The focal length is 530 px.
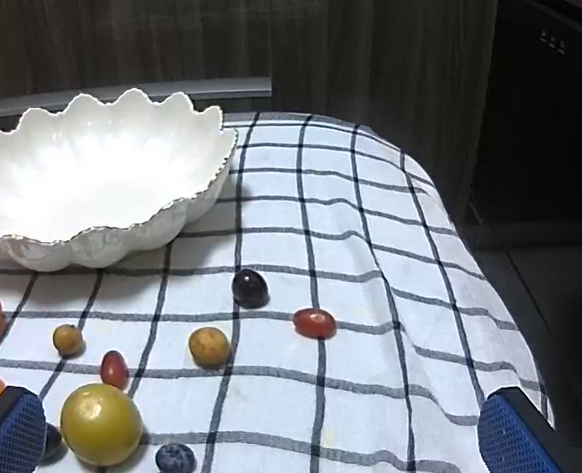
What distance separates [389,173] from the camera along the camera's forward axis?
53.3 centimetres

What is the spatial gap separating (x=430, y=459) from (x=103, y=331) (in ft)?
0.802

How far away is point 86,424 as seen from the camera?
25.8 cm

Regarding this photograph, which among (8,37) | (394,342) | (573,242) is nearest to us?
(394,342)

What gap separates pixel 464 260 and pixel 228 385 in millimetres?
218

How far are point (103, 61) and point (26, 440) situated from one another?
89.9cm

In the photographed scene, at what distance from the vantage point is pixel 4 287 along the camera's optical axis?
40.3cm

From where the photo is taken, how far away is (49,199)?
0.511 meters

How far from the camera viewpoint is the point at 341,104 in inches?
37.55

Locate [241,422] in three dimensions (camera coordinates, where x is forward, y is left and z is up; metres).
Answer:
(0.304, 0.029, -0.112)

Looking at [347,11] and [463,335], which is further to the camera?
[347,11]

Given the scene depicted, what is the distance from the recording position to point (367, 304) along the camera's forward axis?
381 millimetres

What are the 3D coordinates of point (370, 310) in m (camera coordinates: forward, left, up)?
(0.376, -0.057, -0.054)

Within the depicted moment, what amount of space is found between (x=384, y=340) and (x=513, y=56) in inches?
25.18

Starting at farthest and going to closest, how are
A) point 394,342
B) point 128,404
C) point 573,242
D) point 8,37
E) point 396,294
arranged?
point 8,37 → point 573,242 → point 396,294 → point 394,342 → point 128,404

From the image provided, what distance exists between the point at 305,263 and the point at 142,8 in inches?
24.70

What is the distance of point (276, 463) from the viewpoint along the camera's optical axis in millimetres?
280

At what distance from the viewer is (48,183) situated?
1.728 feet

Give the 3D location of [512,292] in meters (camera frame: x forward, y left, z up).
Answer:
(0.861, -0.386, -0.097)

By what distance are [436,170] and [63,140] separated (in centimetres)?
74.6

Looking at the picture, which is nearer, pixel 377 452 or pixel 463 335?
pixel 377 452

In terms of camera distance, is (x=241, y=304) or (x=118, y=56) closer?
(x=241, y=304)

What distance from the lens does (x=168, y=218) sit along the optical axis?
0.388 meters
